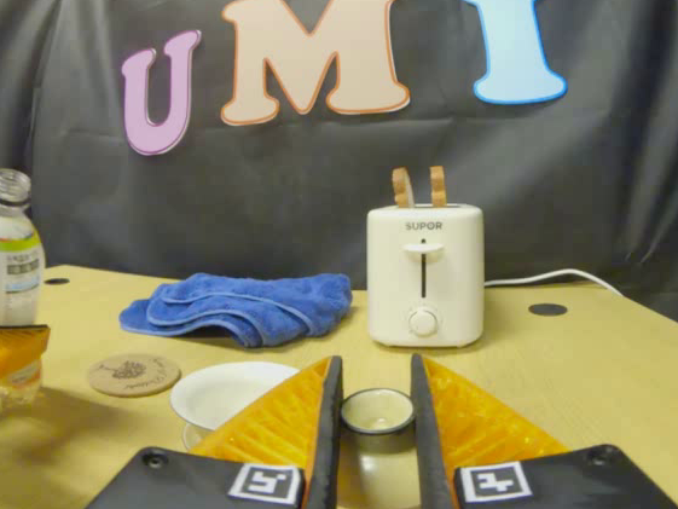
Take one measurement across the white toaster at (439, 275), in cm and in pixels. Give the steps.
Actual span ≈ 13.2 cm
Edge pixels: (368, 275), (482, 275)
Apparent span = 482 − 368 = 114 px
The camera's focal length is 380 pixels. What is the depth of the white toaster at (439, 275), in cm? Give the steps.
Depth = focal length × actual span / apparent span = 380 × 13.2 / 114 = 44.0 cm
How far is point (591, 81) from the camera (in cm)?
64.7
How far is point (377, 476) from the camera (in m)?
0.086
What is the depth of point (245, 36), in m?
0.789
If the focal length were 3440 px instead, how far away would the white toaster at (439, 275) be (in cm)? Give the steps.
Depth = focal length × actual span / apparent span = 3440 × 13.2 / 114 = 398.3 cm
